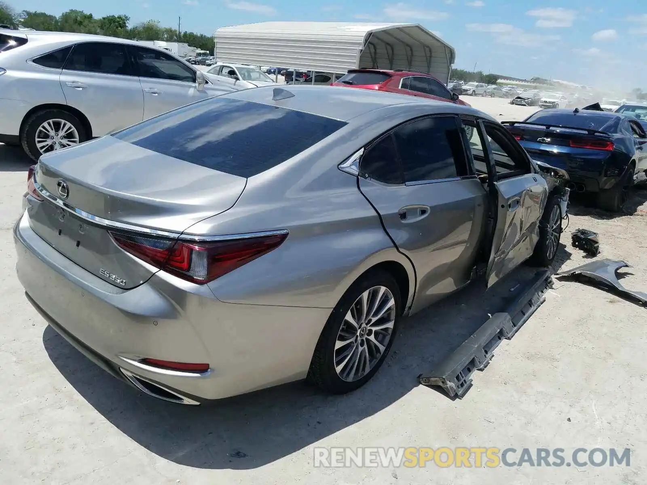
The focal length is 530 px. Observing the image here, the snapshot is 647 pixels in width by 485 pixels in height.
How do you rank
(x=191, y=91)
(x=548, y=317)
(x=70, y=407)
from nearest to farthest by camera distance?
(x=70, y=407) → (x=548, y=317) → (x=191, y=91)

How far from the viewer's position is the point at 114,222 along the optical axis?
219 centimetres

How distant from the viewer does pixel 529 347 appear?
3748mm

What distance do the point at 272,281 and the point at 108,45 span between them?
6394 millimetres

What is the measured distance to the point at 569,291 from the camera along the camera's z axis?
16.0ft

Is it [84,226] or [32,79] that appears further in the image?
[32,79]

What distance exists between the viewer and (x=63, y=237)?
246cm

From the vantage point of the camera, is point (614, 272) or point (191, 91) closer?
point (614, 272)

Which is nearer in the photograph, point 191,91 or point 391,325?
point 391,325

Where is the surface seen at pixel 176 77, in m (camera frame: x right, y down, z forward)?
(-2.22, -2.49, 7.95)

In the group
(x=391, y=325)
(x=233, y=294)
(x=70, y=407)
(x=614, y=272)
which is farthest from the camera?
(x=614, y=272)

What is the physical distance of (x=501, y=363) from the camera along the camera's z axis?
3506mm

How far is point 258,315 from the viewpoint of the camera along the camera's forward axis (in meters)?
2.22

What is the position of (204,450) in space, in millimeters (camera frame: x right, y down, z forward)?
(-550, 963, 2443)

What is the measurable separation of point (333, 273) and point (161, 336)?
81 cm

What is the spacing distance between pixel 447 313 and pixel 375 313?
4.58ft

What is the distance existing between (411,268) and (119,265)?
1.61m

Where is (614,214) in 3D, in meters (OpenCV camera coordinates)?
(4.45, -0.44, 8.04)

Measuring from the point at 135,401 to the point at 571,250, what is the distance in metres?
5.13

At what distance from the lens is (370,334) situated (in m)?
2.95

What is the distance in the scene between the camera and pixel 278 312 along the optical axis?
7.49ft

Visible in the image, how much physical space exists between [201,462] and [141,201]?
1191 millimetres

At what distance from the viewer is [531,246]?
4.75 m
